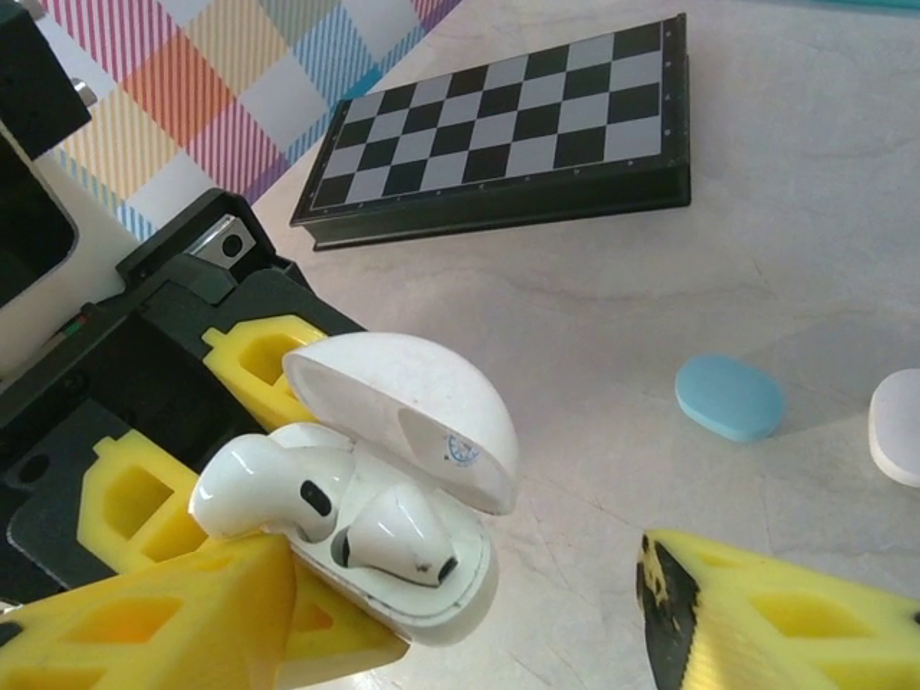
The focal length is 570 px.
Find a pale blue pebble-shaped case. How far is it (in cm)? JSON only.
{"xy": [726, 394], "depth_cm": 32.4}
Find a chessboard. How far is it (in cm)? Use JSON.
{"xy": [572, 130], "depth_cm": 45.8}
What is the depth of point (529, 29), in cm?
63.1
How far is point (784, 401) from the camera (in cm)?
33.3
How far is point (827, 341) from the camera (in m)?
0.341
